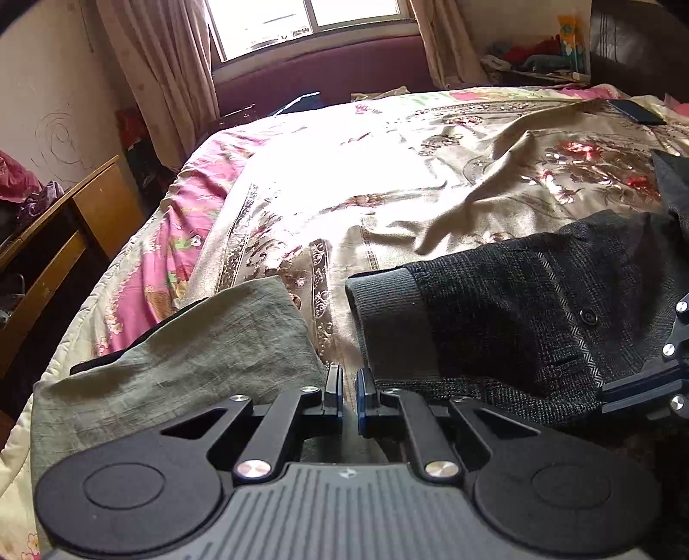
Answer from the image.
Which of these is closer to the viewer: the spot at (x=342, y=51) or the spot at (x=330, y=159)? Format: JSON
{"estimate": "spot at (x=330, y=159)"}
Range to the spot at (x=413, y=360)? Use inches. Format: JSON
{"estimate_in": 6.6}
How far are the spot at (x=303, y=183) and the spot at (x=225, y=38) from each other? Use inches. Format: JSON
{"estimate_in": 87.2}
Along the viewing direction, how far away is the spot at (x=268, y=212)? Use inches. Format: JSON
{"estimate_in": 17.0}
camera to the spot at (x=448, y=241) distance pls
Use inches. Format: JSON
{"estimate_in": 11.8}
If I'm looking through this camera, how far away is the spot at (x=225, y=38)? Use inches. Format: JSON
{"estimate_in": 64.1}
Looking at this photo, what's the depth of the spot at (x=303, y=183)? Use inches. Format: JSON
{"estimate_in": 19.2}
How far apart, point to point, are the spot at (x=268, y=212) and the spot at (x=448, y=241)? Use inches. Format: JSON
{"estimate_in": 10.1}
